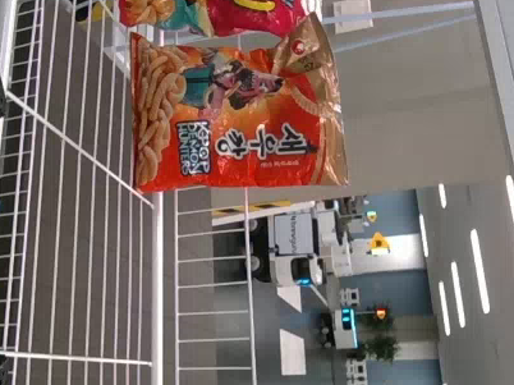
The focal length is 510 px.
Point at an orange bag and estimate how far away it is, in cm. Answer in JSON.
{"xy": [228, 118], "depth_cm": 48.3}
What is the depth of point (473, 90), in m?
1.452
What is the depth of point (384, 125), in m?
1.640
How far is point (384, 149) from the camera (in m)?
1.790
